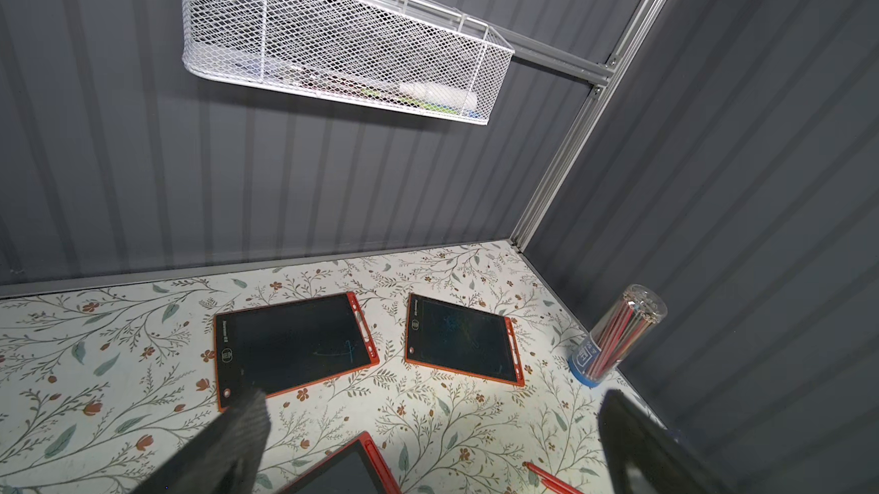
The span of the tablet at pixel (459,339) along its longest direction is 0.222 m.
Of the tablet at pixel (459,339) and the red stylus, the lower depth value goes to the red stylus.
